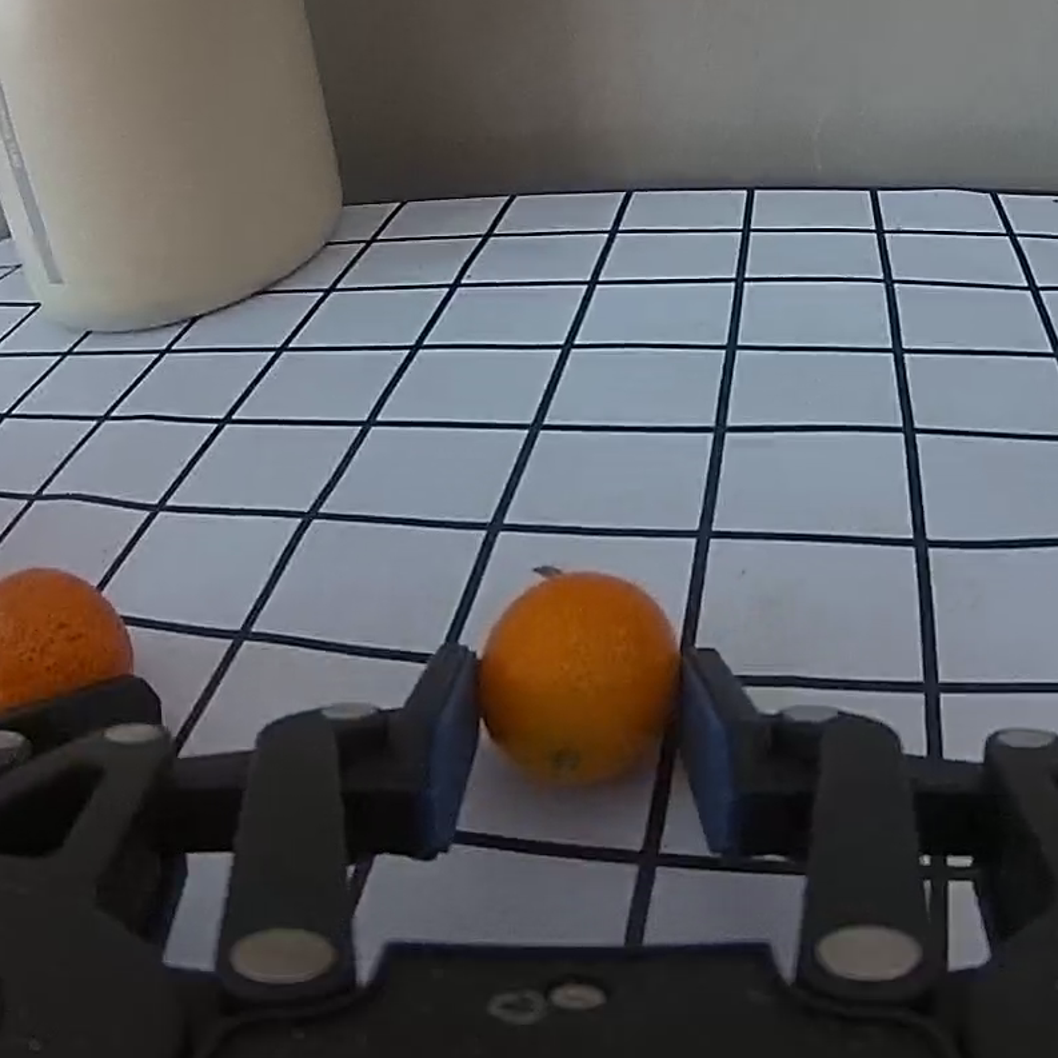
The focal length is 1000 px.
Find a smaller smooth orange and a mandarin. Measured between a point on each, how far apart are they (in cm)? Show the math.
Smaller smooth orange: at (581, 673), depth ≈ 13.8 cm
Mandarin: at (40, 633), depth ≈ 16.8 cm
Offset in the image plane ≈ 10.3 cm
Depth offset = 16.8 - 13.8 = 3.0 cm
Total distance = sqrt(offset in the image plane^2 + depth offset^2) = sqrt(10.3^2 + 3.0^2) = 10.7 cm
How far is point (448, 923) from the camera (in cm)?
14.6
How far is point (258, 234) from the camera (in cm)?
33.5
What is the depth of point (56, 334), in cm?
34.6
